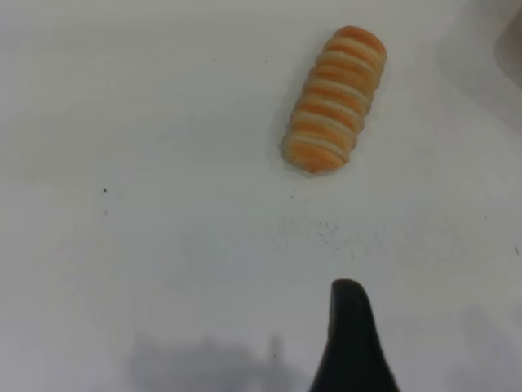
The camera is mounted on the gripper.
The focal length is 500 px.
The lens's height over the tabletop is 43.6 cm.
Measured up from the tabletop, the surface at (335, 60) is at 3.7 cm.
